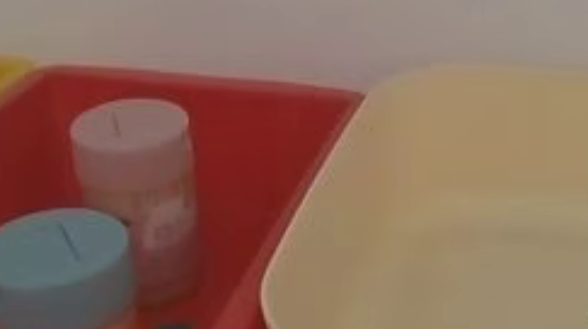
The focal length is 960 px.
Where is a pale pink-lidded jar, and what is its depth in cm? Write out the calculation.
Location: (129, 141)
Opposite edges: (124, 99), (156, 302)
Size in pixels = sqrt((156 - 124)^2 + (302 - 99)^2) = 206 px
True size ≈ 8.8 cm
Depth = focal length * true size / size in pixels = 960 * 8.8 / 206 = 41.0 cm
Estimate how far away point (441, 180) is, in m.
0.481
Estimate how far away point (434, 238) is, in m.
0.460
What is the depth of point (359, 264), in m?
0.426
